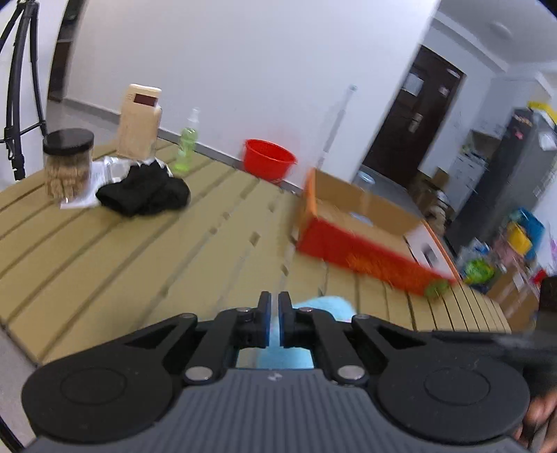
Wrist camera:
Operator: Estimate depth: the red bucket seen at column 268, row 159. In centimeters, please. Number only.
Robot: 142.9
Operator: What's the depth to the tan carton seen at column 139, row 122, in centimeters? Number only.
Robot: 41.7
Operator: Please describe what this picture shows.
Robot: The picture shows a black gripper in the foreground before a slatted wooden table holding various household items, in a room with white walls and a dark door in the background.
Operator: Which is further into the scene, the black lid seen at column 68, row 140 or the green bottle seen at column 186, row 146?
Robot: green bottle
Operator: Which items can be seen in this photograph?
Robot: A jar with a dark lid, a black cloth, a bottle, a red container, an open box and a light blue item can be seen on or around a slatted wooden table.
Operator: In three-dimensional space, how far apart are the tan carton seen at column 139, row 122 and the slatted wooden table seen at column 139, row 251, in centimeters? Number only.
Robot: 28.1
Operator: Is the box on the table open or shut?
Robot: The box is open at the top.
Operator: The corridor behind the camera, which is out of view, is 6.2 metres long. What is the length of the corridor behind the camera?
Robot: The corridor is 6.2 metres long.
